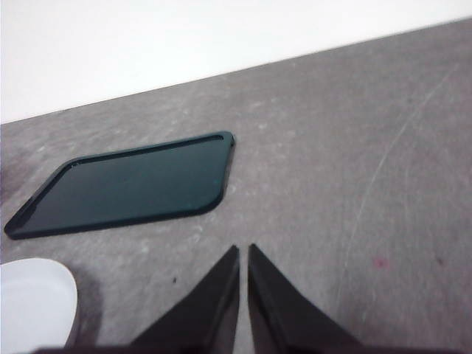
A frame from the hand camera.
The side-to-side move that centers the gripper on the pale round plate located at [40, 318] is 16.3 centimetres left.
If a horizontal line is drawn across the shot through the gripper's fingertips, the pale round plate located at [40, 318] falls below it.
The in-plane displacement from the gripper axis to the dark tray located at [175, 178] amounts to 7.8 centimetres left and 7.3 centimetres down.
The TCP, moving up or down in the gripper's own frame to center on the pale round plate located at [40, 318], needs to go 13.2 centimetres down.
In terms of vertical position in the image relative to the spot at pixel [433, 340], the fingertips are further up.
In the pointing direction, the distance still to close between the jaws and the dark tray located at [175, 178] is 26.1 centimetres.
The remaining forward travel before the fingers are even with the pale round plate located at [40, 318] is 10.4 centimetres.
